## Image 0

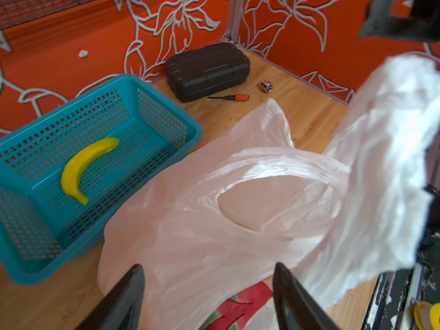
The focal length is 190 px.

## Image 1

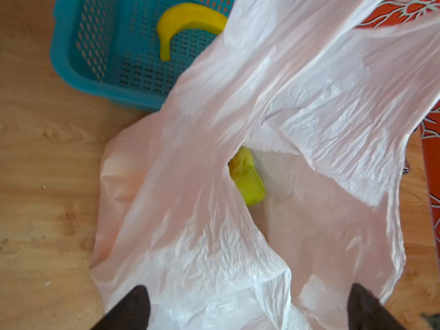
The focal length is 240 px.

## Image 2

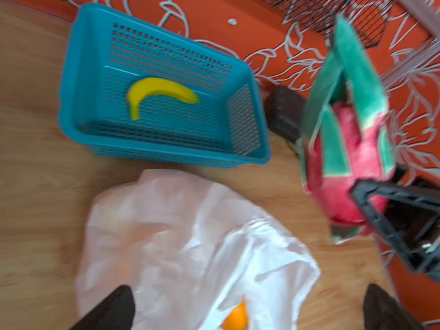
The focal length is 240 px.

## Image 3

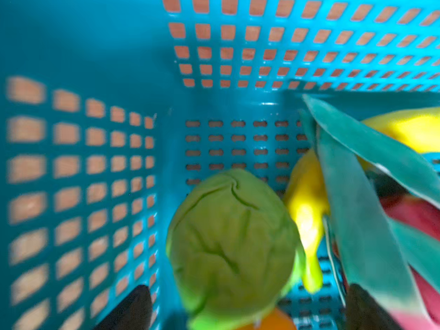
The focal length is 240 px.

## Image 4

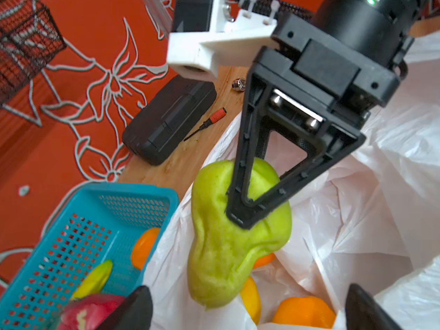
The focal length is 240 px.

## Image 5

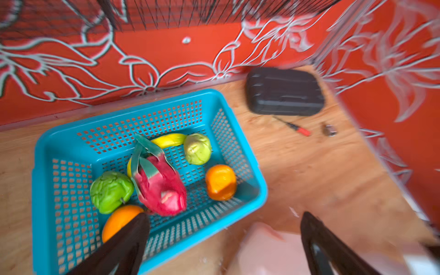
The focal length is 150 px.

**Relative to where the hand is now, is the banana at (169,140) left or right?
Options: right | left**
left

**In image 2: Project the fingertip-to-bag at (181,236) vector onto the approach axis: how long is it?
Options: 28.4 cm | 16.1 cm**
16.1 cm

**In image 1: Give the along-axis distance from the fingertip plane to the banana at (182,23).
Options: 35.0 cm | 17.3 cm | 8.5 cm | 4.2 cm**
35.0 cm

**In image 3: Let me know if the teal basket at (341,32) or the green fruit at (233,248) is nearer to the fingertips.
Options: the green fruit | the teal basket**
the green fruit

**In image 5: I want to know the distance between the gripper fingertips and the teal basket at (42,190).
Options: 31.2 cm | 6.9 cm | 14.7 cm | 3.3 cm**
31.2 cm

